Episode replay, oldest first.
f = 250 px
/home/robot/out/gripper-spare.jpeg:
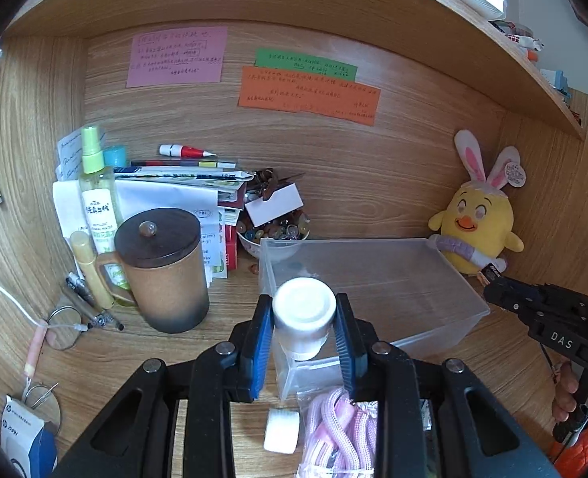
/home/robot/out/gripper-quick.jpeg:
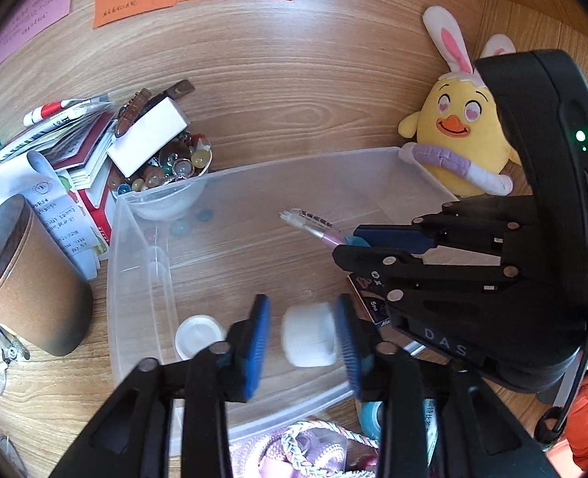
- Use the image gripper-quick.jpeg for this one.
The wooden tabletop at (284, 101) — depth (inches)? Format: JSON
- {"answer_in": 10.3}
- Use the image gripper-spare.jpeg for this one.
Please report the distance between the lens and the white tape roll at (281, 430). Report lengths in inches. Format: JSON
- {"answer_in": 5.8}
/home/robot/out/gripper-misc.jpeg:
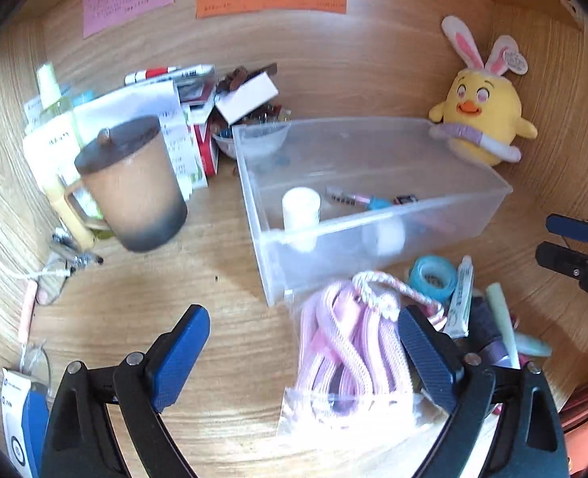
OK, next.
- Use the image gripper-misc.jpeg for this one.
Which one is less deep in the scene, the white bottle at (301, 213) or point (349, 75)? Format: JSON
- {"answer": "white bottle at (301, 213)"}
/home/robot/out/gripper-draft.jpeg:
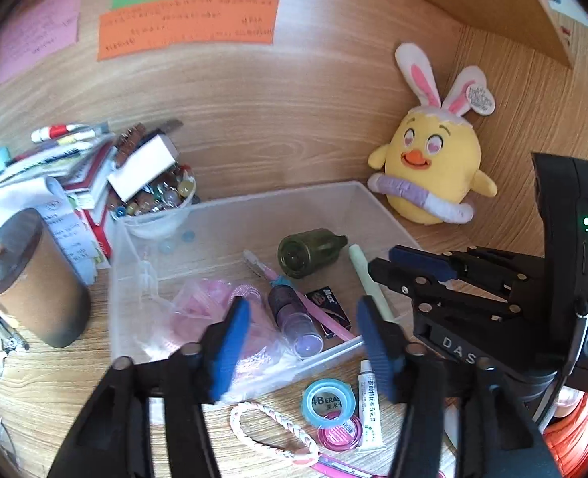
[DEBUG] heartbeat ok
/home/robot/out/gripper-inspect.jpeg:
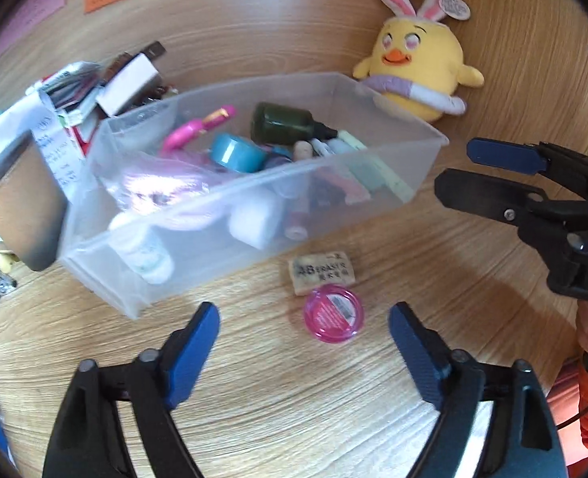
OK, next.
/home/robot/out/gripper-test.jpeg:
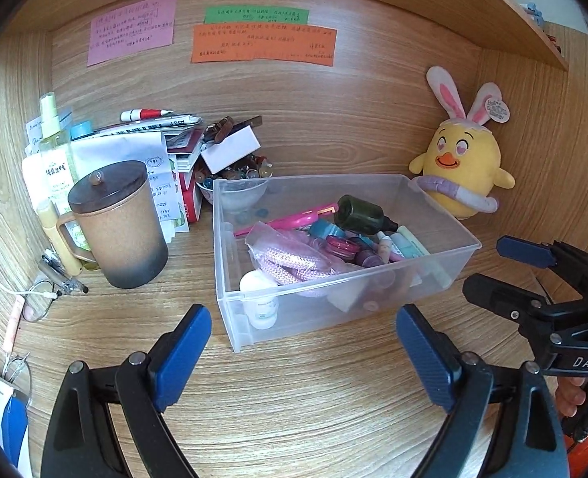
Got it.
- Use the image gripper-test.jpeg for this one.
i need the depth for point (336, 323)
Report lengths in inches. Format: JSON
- {"answer_in": 8.3}
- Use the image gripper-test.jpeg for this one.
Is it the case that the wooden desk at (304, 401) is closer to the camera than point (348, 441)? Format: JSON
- {"answer": false}
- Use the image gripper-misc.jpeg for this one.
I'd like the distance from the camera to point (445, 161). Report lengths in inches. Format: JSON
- {"answer_in": 10.4}
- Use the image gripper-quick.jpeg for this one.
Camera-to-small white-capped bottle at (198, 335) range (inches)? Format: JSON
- {"answer_in": 4.5}
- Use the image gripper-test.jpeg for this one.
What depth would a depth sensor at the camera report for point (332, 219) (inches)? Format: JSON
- {"answer_in": 13.2}
